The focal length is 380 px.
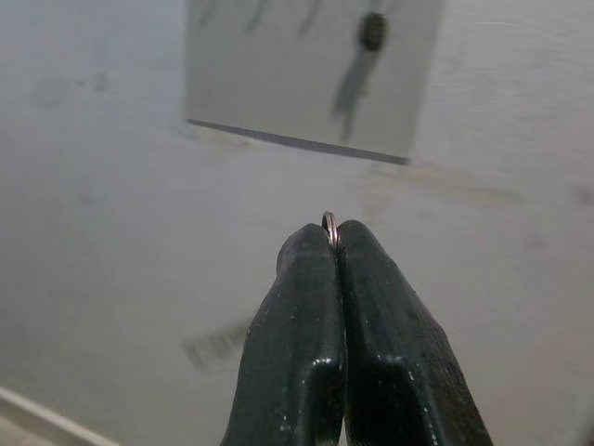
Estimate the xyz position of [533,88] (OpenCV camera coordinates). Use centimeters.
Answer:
(22.5, -12.3, 35.2)

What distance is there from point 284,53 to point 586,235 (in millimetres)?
367

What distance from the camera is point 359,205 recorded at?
436 millimetres

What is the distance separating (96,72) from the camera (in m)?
0.505

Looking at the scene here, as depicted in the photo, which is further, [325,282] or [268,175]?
[268,175]

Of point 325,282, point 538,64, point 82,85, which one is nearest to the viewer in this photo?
point 325,282

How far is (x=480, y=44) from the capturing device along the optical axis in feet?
1.162

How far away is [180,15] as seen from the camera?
1.448 ft

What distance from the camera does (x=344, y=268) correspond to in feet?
0.245

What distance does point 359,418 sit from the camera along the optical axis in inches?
2.37

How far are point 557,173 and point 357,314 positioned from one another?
395 millimetres

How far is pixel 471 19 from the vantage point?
1.150ft

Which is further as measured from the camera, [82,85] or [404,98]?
[82,85]

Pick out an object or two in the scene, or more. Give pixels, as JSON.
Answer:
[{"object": "key ring", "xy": [329, 223]}]

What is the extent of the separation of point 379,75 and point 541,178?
19.4 centimetres

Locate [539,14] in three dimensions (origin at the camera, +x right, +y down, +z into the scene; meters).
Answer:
(0.220, -0.184, 0.335)

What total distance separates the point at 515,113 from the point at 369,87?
0.476 feet

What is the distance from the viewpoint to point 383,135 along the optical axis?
40.4 cm
